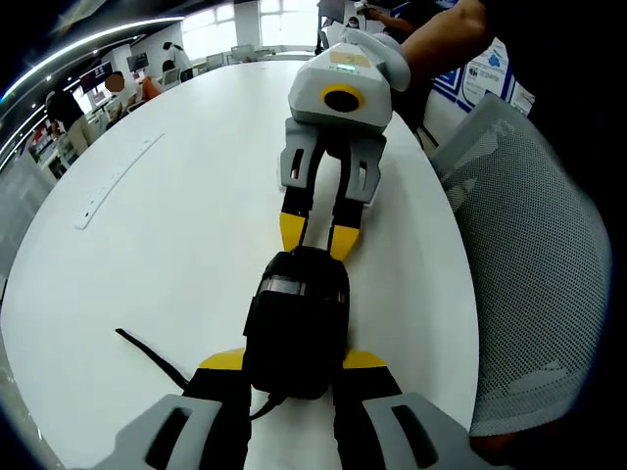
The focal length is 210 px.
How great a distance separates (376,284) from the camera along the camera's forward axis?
0.596 feet

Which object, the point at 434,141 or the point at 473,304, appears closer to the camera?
the point at 473,304

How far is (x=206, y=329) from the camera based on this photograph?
15.4 cm

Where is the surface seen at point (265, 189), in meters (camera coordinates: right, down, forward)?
(-0.045, -0.071, 0.243)

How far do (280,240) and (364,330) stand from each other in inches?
4.55

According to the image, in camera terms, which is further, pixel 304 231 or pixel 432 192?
pixel 432 192

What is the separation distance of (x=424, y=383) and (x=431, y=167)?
0.33 m

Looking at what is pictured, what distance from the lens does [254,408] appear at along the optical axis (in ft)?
0.40

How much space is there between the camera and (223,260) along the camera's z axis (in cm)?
19.0

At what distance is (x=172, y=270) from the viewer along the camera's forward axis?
0.18 meters

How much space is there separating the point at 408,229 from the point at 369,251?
6.2 centimetres

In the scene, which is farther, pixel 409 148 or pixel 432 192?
pixel 409 148

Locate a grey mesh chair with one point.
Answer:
(529, 246)

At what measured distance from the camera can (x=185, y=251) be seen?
19.4cm

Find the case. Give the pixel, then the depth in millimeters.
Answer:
(296, 317), 79 millimeters

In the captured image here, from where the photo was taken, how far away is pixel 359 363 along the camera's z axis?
0.277ft

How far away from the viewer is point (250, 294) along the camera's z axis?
0.570 feet

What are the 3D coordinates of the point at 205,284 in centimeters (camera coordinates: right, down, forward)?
(-9.1, 3.4, 17.6)

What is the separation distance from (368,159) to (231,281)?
0.531ft
